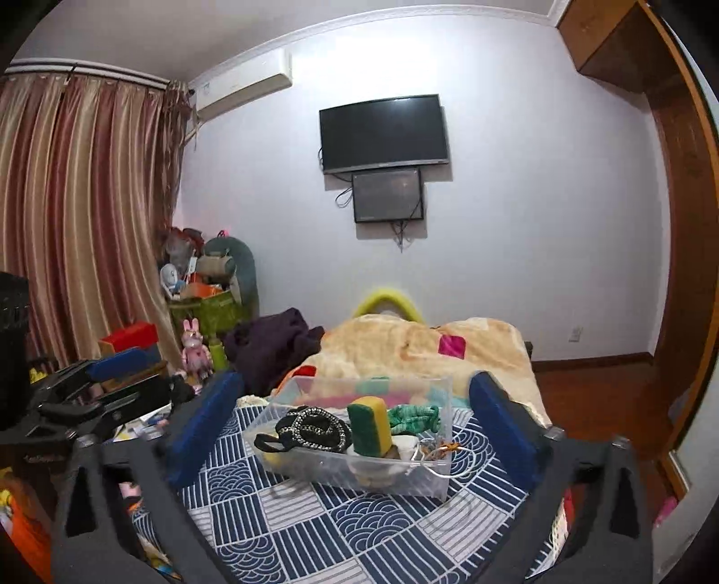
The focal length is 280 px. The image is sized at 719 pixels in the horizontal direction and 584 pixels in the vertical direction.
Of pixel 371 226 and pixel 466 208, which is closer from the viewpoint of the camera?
pixel 466 208

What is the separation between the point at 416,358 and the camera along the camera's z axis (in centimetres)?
77.6

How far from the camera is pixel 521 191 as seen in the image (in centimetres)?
129.7

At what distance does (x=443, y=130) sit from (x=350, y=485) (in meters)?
1.61

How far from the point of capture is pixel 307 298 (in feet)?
6.08

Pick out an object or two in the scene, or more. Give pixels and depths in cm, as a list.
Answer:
- green-and-yellow sponge (370, 425): 26.0 cm

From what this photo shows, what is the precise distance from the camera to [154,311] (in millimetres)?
1539

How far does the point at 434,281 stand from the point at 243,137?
1675mm

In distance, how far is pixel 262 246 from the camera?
1.85 meters

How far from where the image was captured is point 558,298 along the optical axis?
54.18 inches

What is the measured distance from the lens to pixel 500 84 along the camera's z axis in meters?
1.13

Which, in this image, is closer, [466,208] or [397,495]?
[397,495]

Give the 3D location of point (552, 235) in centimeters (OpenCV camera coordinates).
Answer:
(119.2, -37.1, 129.8)

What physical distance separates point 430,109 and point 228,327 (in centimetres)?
182.4

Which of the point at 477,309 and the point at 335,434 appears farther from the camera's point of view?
the point at 477,309

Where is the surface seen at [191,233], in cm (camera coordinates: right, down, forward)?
(-120.2, -48.9, 180.6)

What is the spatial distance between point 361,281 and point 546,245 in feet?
3.86

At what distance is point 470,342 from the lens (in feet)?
2.63
